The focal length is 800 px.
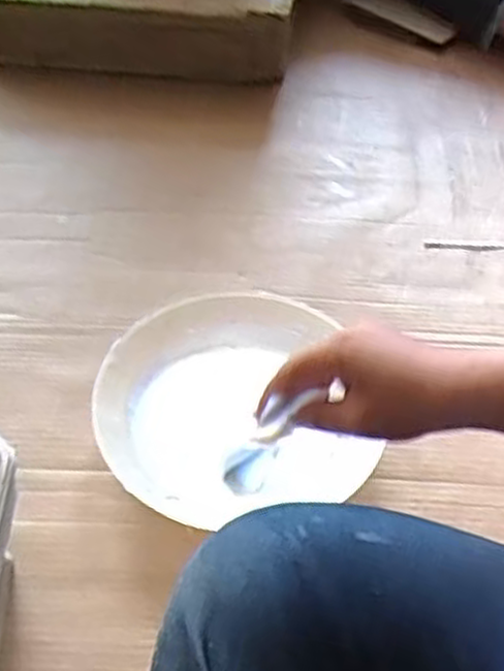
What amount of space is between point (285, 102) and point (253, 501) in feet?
1.694

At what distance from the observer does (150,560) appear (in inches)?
21.75

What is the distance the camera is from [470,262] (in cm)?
77.3

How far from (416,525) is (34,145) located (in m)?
0.664

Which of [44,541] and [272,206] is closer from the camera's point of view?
[44,541]

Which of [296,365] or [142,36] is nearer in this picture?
[296,365]

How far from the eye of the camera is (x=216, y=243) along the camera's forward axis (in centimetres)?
78.1

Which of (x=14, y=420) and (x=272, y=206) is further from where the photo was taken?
(x=272, y=206)

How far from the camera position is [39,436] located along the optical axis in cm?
62.4

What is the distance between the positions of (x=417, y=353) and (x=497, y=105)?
58.9 centimetres

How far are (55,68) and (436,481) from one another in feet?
2.203

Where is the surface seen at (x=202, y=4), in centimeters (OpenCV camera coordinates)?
(-5.3, -35.7, 88.3)

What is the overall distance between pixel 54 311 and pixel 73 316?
0.065 ft

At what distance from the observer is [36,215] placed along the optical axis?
808mm

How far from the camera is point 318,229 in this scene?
0.797 meters

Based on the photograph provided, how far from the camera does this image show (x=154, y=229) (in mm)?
792

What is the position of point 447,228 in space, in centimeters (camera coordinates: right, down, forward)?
(19.5, -10.6, 80.1)

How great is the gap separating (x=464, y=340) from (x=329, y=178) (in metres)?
0.244

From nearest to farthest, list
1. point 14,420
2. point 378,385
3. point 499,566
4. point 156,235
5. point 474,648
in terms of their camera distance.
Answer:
point 474,648
point 499,566
point 378,385
point 14,420
point 156,235

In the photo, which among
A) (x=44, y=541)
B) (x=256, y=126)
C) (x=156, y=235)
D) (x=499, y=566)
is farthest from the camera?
(x=256, y=126)

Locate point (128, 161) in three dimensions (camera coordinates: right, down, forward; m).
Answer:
(-0.133, -0.186, 0.868)

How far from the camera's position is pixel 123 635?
20.50 inches

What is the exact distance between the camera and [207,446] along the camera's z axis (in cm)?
60.3
